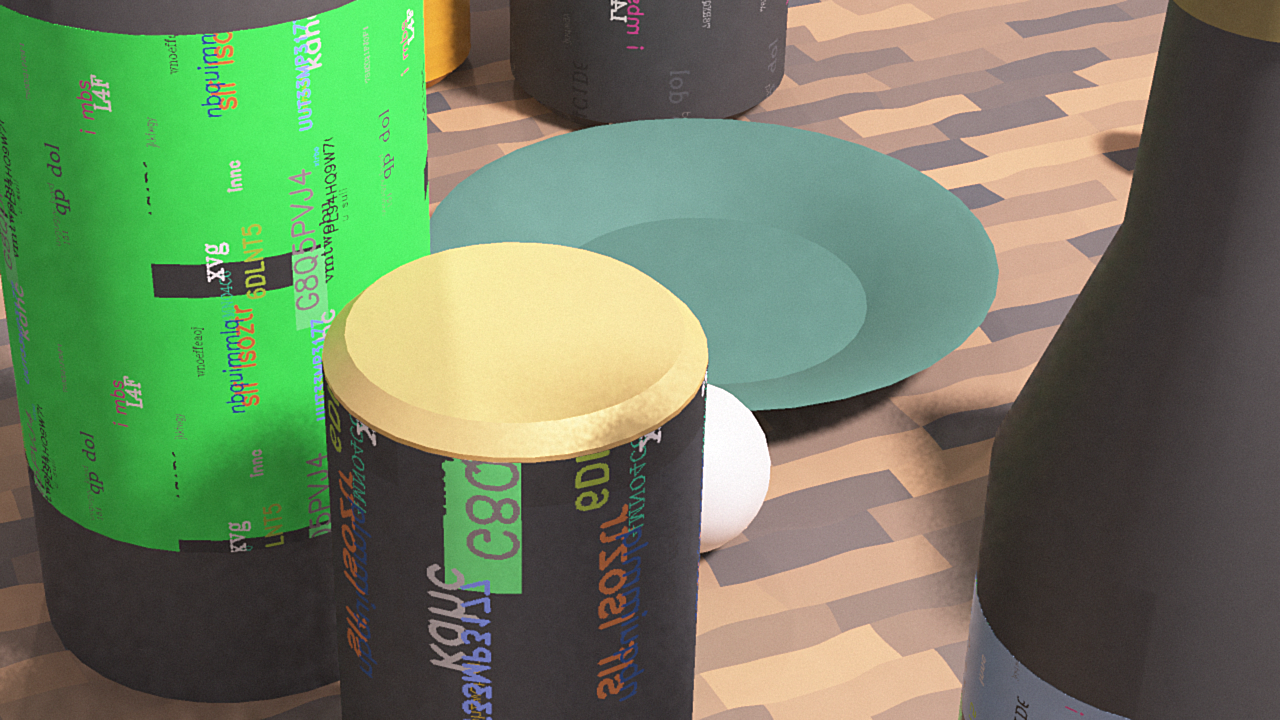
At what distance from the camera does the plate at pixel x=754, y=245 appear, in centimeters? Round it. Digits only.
68
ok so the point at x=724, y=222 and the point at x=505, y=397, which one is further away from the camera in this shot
point at x=724, y=222
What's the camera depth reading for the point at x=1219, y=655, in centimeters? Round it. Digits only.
34
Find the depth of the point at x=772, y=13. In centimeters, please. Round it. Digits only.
73
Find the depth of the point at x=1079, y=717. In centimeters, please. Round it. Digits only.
35
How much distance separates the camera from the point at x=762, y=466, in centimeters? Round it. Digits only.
55
